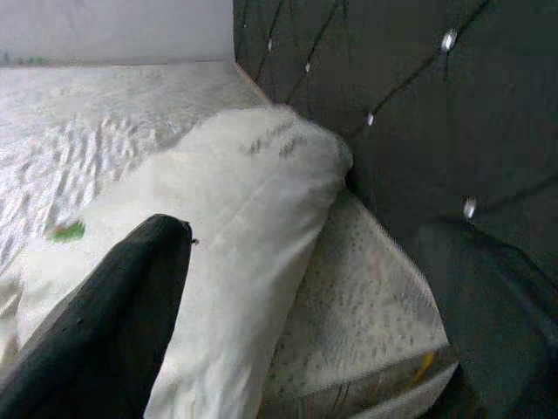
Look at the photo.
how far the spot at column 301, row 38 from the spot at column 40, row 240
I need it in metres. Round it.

Around 0.70 metres.

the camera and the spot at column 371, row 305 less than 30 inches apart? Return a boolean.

True

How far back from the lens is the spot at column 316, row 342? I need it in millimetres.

479 millimetres from the camera.

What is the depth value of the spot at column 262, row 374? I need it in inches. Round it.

Roughly 14 inches.

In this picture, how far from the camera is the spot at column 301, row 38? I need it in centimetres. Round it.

Its depth is about 85 centimetres.

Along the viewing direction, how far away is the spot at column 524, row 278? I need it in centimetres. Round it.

About 7 centimetres from the camera.

